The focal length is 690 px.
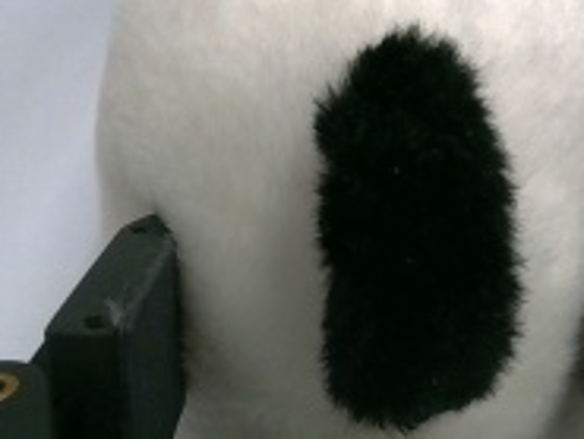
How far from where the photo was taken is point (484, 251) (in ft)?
0.24

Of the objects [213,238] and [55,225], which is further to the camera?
[55,225]

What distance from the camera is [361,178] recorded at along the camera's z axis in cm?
7.3

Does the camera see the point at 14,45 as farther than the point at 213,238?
Yes

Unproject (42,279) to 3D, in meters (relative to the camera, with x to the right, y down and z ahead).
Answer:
(-0.078, 0.019, 0.218)

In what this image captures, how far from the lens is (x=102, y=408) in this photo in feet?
0.22

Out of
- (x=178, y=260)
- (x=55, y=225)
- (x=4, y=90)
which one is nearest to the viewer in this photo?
(x=178, y=260)

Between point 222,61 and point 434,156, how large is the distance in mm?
26

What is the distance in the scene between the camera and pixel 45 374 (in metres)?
0.07

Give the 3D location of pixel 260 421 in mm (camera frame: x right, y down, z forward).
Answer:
(-4, 25, 87)

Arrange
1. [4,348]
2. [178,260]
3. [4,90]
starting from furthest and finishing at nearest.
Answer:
[4,90] > [4,348] > [178,260]

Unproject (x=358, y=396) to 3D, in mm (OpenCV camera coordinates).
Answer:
(8, 21, 80)

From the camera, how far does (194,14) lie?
3.12 inches

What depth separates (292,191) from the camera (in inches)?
3.01

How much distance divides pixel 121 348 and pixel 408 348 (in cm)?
3.2

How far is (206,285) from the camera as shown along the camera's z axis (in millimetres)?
84

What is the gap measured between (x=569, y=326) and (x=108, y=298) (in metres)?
0.05

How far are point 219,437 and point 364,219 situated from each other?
38 millimetres

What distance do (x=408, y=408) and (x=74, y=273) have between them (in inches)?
6.39

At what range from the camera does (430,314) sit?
0.248ft

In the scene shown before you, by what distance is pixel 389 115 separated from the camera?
71mm

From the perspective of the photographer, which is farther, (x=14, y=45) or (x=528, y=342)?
(x=14, y=45)
